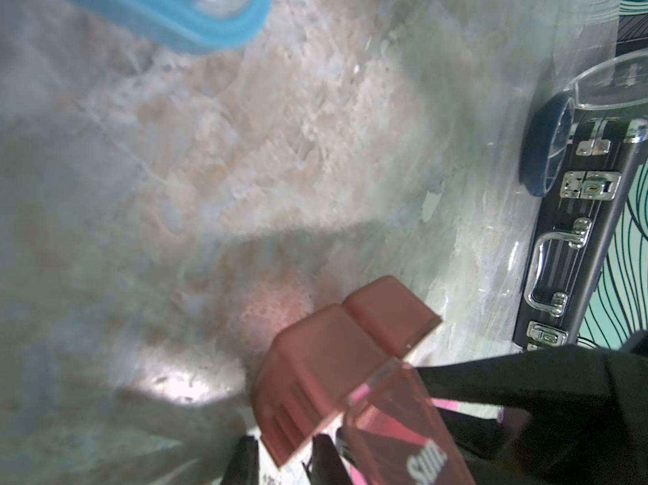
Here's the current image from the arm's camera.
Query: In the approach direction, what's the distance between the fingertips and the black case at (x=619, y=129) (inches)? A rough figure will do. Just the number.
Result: 9
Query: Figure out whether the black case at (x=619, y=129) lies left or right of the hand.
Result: right
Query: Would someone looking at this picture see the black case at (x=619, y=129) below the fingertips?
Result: no
